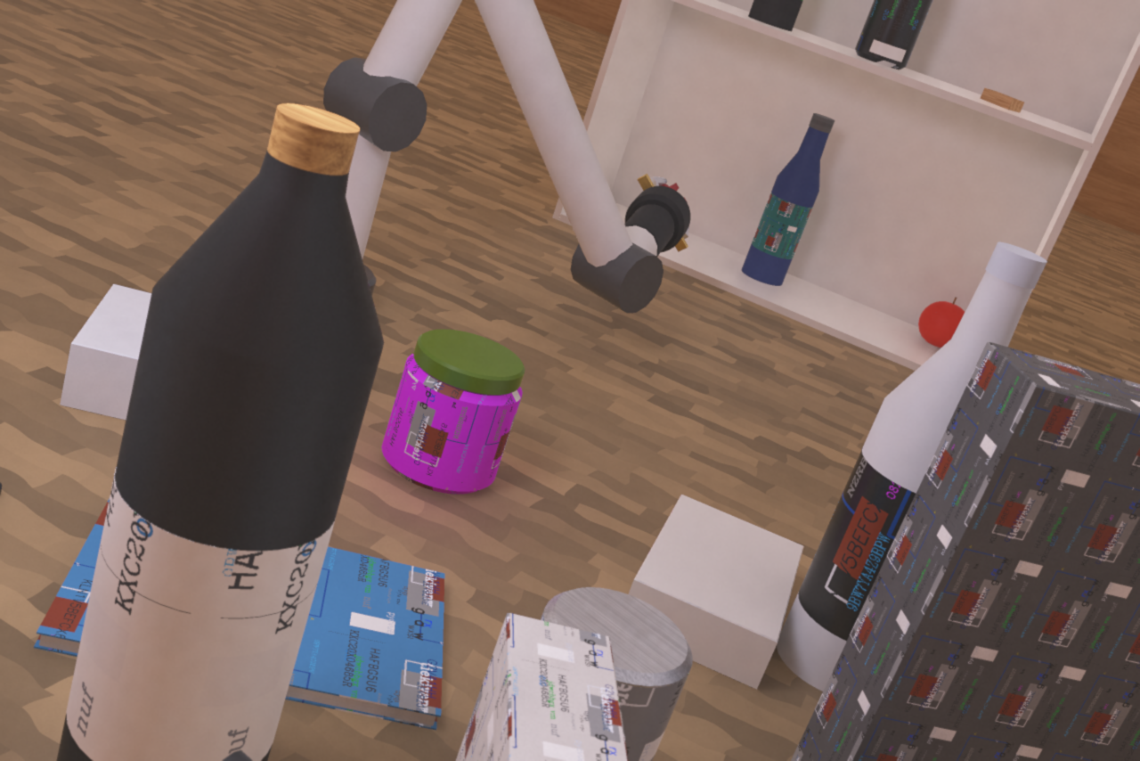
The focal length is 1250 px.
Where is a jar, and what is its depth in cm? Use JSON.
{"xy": [453, 412], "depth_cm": 86.3}
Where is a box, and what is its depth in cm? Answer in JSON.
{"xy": [720, 586], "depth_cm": 81.4}
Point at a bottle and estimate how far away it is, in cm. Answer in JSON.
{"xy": [231, 466], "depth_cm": 45.2}
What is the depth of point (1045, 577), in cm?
60.0
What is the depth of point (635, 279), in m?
1.212
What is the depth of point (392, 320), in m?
1.171
